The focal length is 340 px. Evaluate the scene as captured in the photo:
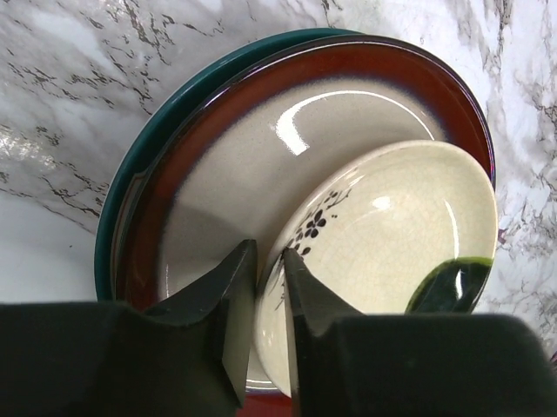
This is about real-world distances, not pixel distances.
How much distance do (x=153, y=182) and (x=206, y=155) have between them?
0.89 inches

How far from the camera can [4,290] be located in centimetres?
13.4

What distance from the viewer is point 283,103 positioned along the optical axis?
137 mm

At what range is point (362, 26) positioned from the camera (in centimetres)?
16.5

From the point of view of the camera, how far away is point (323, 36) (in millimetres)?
130

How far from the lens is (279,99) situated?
5.29 inches

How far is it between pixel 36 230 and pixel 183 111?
75 mm

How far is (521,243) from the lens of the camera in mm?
337

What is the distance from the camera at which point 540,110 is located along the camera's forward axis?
0.865ft

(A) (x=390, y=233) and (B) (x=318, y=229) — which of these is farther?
(A) (x=390, y=233)

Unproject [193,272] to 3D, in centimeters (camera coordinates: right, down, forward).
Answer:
(-3.8, 2.6, 14.8)

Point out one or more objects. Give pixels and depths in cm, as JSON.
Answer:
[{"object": "cream floral plate", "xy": [392, 235], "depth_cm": 18.8}, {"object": "dark maroon-rimmed plate", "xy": [227, 192], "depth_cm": 14.2}]

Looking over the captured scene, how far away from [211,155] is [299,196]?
0.047 m

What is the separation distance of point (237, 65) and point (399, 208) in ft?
0.363

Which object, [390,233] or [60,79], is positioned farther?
[390,233]

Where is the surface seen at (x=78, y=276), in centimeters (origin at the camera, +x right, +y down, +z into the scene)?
(-8.7, 2.8, 14.5)

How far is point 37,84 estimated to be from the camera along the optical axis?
0.378ft

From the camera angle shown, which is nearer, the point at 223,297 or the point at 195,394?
the point at 195,394
